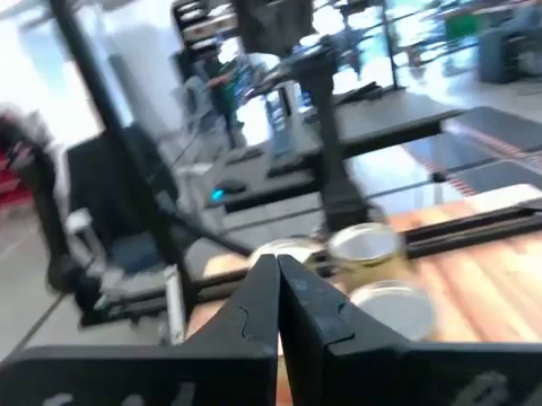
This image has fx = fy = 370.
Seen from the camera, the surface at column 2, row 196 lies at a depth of 485.0 cm.
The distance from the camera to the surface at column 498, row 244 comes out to 70.5 cm.
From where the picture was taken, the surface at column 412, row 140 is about 105.4 cm away.
